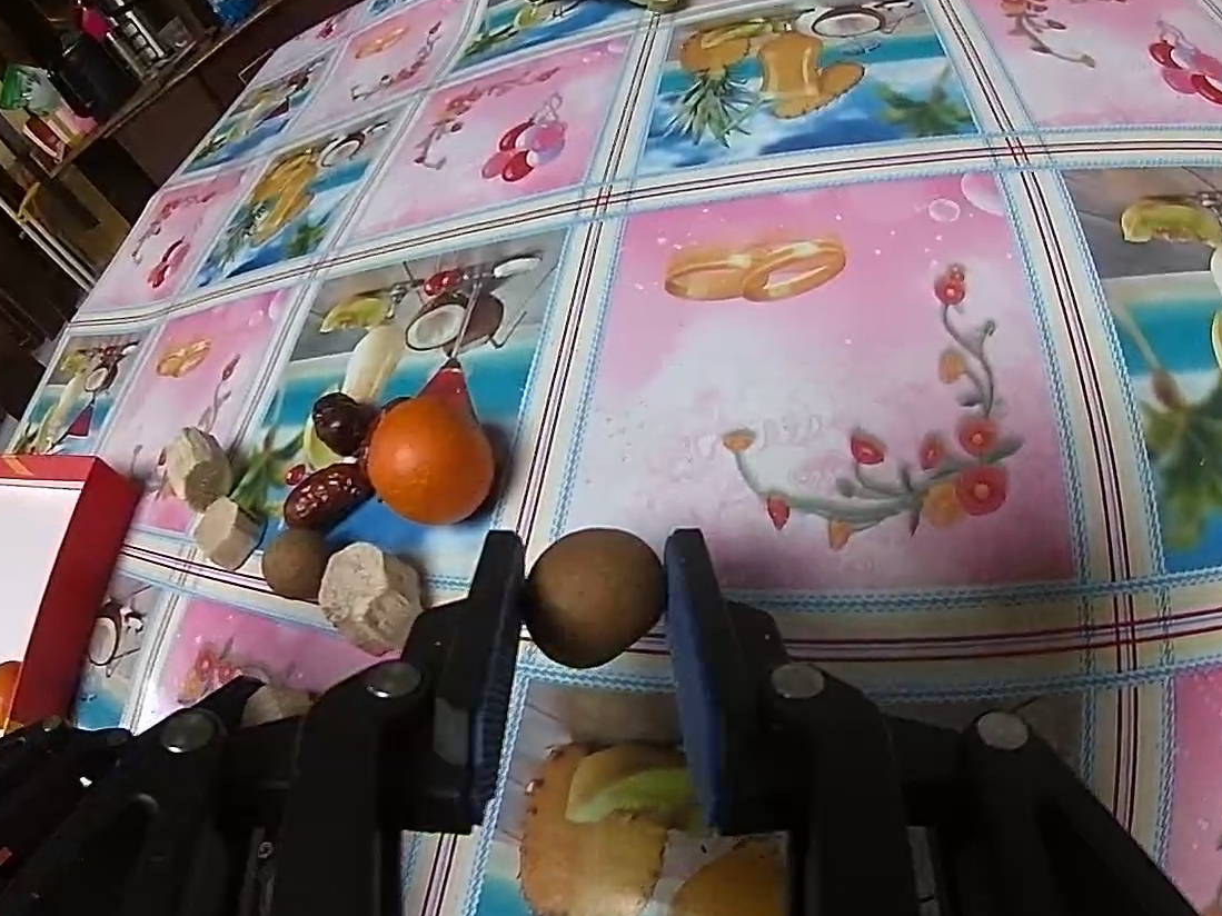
[INFO] the round brown fruit near x=598, y=579 width, estimated: 2.6 centimetres
[INFO] the red-rimmed white tray or the round brown fruit near x=598, y=579 nearer camera: the round brown fruit
